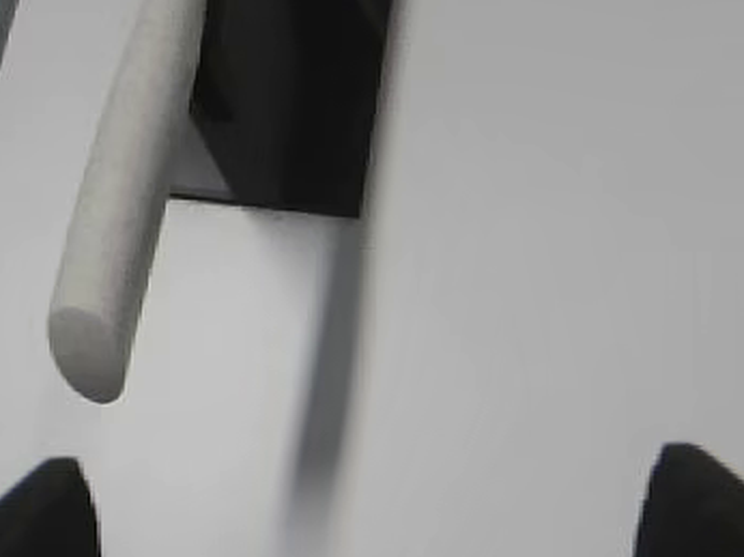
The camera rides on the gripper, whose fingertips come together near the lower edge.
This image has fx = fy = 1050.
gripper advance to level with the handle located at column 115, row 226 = 14 centimeters.
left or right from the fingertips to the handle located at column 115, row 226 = Left.
